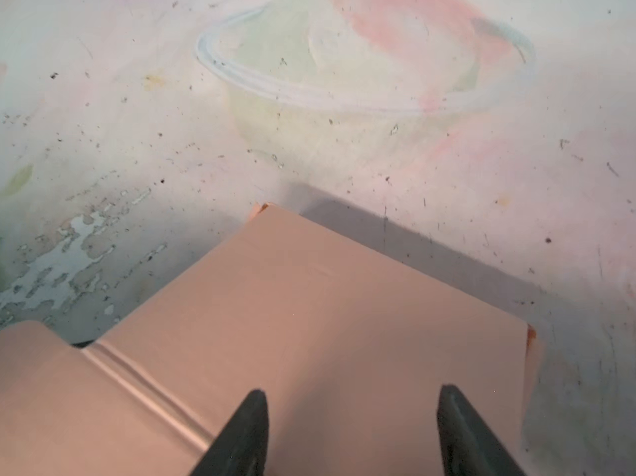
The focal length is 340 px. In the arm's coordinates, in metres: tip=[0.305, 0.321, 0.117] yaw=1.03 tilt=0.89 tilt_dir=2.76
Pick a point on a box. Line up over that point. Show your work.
Box: pixel (295, 315)
Going straight down, the gripper lands at: (360, 395)
Gap right in the picture: about -0.029 m
Gap up in the picture: about 0.028 m
Picture right, in the arm's axes = (cos(yaw), sin(yaw)) = (cos(1.03), sin(1.03)) = (0.515, 0.857)
Picture up, in the arm's axes = (-sin(yaw), cos(yaw)) = (-0.857, 0.515)
Move = gap right * picture right + gap up * picture up = -0.029 * (0.515, 0.857) + 0.028 * (-0.857, 0.515) = (-0.039, -0.010) m
New position = tip + move = (0.305, 0.321) + (-0.039, -0.010) = (0.266, 0.311) m
Length of the move = sqrt((-0.039)^2 + (-0.010)^2) = 0.040 m
Lined up to begin with (within 0.02 m)? 0.040 >= 0.02, so no
